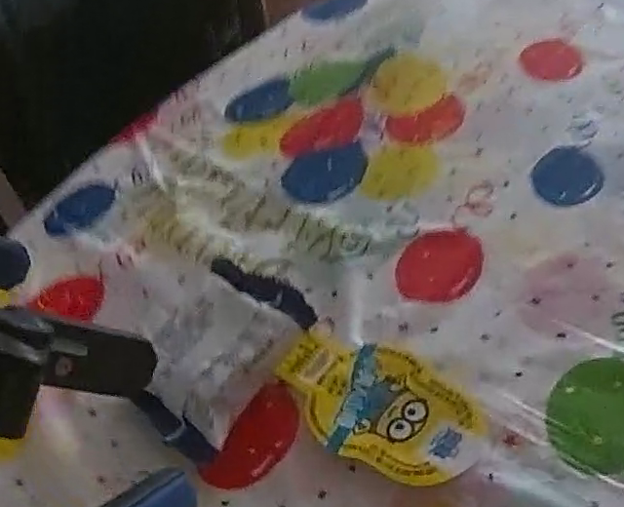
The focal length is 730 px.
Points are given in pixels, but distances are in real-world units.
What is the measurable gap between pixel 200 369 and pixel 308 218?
10.8 cm

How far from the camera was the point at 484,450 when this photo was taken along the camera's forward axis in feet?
0.863

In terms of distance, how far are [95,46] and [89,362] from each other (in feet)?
1.711

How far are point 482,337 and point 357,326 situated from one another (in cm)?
5.4

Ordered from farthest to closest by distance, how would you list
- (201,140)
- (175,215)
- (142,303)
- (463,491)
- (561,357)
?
(201,140), (175,215), (142,303), (561,357), (463,491)

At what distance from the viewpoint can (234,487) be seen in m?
0.271

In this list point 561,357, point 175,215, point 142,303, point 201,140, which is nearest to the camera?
point 561,357

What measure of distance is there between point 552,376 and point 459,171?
0.132 metres

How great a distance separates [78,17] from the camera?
0.616m

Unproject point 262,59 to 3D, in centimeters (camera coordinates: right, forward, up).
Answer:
(-3.5, 47.6, 12.9)

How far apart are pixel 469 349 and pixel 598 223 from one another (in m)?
0.098

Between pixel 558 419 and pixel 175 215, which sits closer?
pixel 558 419

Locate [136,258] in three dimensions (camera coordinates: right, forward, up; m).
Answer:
(-0.090, 0.365, -0.002)

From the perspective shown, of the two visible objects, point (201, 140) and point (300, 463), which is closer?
point (300, 463)

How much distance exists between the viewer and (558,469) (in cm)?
25.2

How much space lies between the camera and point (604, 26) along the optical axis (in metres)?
0.451

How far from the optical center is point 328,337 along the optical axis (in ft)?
0.994

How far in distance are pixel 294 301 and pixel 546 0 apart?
324 millimetres

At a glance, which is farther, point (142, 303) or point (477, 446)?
point (142, 303)

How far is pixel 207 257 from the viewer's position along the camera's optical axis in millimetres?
352

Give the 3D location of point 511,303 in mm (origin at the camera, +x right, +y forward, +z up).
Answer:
(86, 307, -22)

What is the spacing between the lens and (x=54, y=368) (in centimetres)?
17.6

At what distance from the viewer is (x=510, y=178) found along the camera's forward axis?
36.1 cm
